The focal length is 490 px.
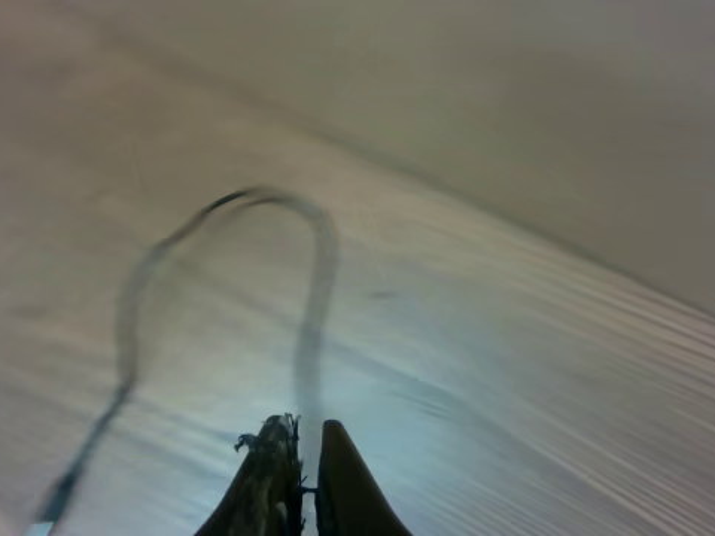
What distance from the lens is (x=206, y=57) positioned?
1.382 feet

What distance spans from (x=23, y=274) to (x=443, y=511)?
0.36 m

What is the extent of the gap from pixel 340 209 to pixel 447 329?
0.430ft

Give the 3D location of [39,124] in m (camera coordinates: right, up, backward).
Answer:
(-0.296, 0.134, -0.425)

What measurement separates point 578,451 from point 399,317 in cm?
15.1

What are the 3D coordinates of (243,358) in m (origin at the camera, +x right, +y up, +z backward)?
(-0.085, -0.067, -0.353)

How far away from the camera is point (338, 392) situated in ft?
1.14

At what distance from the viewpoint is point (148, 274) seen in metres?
0.37

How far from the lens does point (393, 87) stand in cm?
35.6

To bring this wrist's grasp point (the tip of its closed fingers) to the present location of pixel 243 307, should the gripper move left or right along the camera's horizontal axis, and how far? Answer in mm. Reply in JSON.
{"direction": "left", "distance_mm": 80}

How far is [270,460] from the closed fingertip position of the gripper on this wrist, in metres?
0.02

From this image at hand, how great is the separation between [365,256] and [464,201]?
0.323 ft

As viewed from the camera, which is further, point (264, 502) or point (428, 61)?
point (428, 61)

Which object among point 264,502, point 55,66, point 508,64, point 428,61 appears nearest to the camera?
point 264,502

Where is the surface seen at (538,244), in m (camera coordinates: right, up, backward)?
(0.145, 0.019, -0.404)

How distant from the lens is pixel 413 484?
0.33 meters

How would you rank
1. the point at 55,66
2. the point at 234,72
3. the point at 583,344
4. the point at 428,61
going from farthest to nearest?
the point at 55,66
the point at 234,72
the point at 583,344
the point at 428,61

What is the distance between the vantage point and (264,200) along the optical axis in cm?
40.7

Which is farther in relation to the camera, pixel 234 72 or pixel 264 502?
pixel 234 72

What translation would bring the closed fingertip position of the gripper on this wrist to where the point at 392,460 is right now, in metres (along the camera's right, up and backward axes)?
(0.032, -0.097, -0.238)

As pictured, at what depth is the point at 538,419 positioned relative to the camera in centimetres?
35.0

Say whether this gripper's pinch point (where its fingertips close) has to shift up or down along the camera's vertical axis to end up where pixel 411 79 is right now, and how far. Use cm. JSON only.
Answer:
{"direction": "up", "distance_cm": 16.7}

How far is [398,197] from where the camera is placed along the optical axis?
1.361 ft

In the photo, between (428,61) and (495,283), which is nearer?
(428,61)

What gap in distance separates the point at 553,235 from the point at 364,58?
0.680ft

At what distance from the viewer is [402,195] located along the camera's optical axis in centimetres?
41.6

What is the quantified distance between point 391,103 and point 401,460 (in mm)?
260
